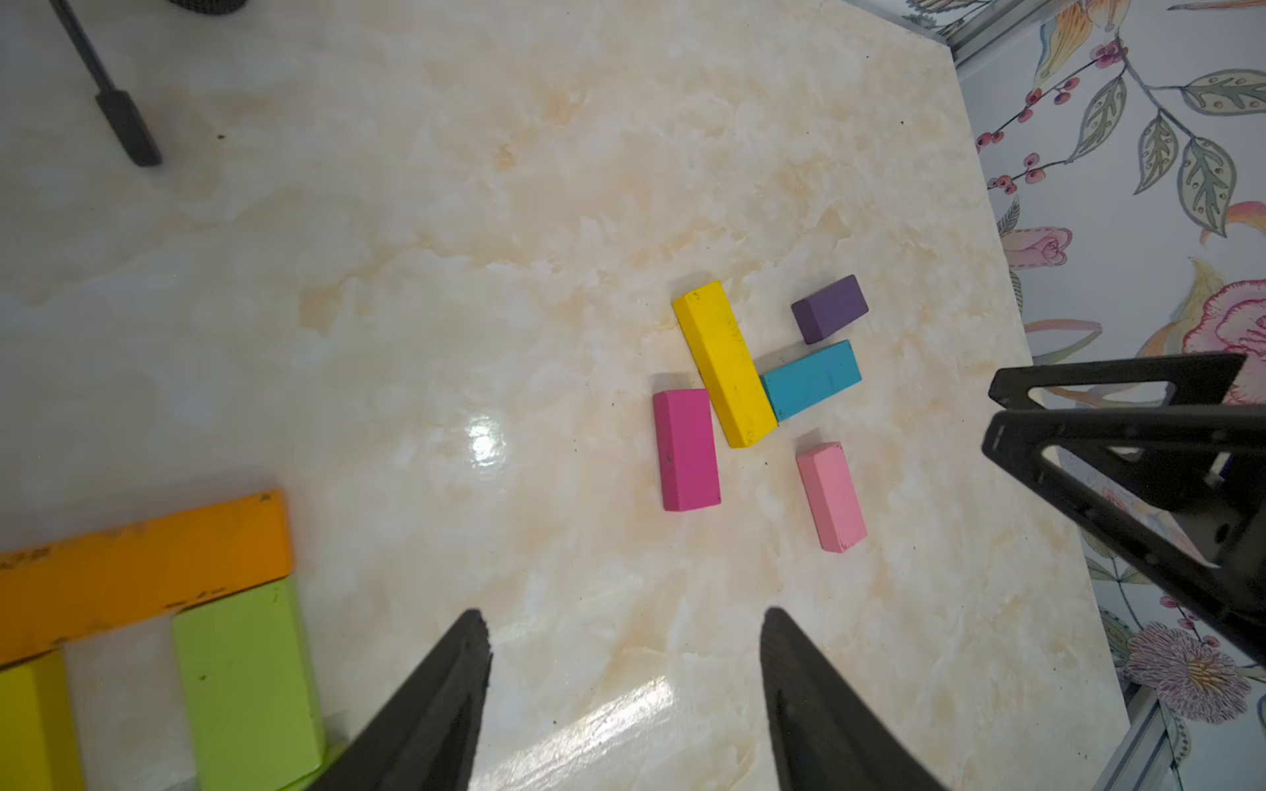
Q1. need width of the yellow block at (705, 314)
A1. 1.3 inches

